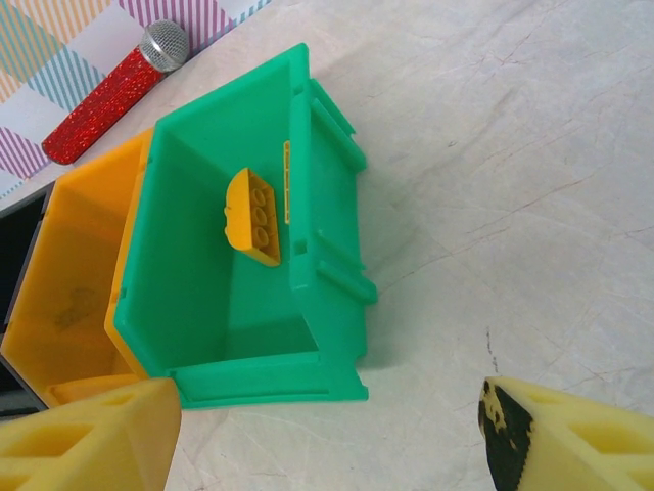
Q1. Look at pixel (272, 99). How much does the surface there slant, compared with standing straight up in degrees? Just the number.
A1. 5

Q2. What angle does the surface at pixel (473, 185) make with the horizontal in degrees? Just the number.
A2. 0

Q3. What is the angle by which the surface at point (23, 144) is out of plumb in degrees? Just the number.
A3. 1

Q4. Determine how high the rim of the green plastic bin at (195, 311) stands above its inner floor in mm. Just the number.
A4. 76

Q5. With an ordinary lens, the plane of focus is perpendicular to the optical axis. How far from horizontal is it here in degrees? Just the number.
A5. 38

